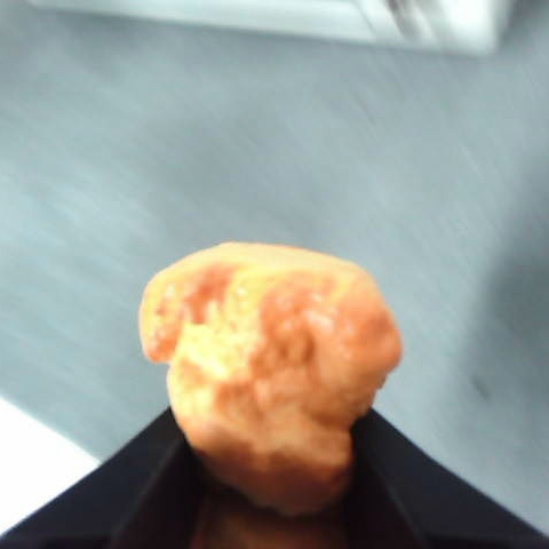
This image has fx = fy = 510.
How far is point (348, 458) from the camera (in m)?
0.087
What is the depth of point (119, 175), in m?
0.386
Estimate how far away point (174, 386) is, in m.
0.089
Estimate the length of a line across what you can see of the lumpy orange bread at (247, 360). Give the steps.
Physical size ≈ 4.4 cm
Edges: (140, 316), (367, 409)
Size in the image = √((367 - 140)² + (409 - 316)²) = 245 px
